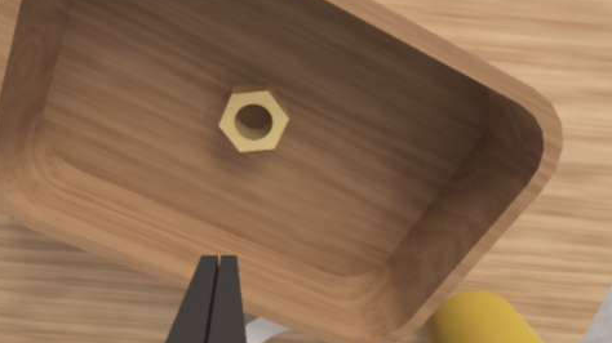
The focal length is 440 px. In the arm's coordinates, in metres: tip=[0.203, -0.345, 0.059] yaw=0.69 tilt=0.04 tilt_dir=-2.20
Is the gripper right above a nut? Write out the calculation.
Nut: pixel (249, 134)
Going straight down, the gripper lands at: (241, 144)
Offset right in the picture: about 0.004 m
Offset up in the picture: about 0.003 m
Picture right, in the arm's axes = (cos(yaw), sin(yaw)) = (cos(0.69), sin(0.69)) = (0.771, 0.637)
Picture up, in the arm's axes = (-sin(yaw), cos(yaw)) = (-0.637, 0.771)
Move = offset right * picture right + offset up * picture up = 0.004 * (0.771, 0.637) + 0.003 * (-0.637, 0.771) = (0.001, 0.005) m
New position = tip + move = (0.203, -0.345) + (0.001, 0.005) = (0.204, -0.340) m
Distance to move = sqrt(0.001^2 + 0.005^2) = 0.005 m
Lined up (within 0.02 m)? 0.005 < 0.02, so yes
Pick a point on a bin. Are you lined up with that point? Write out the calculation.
Bin: pixel (156, 80)
Going straight down, the gripper lands at: (241, 144)
Offset right in the picture: about -0.046 m
Offset up in the picture: about 0.030 m
Picture right, in the arm's axes = (cos(yaw), sin(yaw)) = (cos(0.69), sin(0.69)) = (0.771, 0.637)
Picture up, in the arm's axes = (-sin(yaw), cos(yaw)) = (-0.637, 0.771)
Move = offset right * picture right + offset up * picture up = -0.046 * (0.771, 0.637) + 0.030 * (-0.637, 0.771) = (-0.055, -0.006) m
New position = tip + move = (0.203, -0.345) + (-0.055, -0.006) = (0.148, -0.351) m
Distance to move = sqrt((-0.055)^2 + (-0.006)^2) = 0.055 m
Lined up (within 0.02 m)? 0.055 >= 0.02, so no
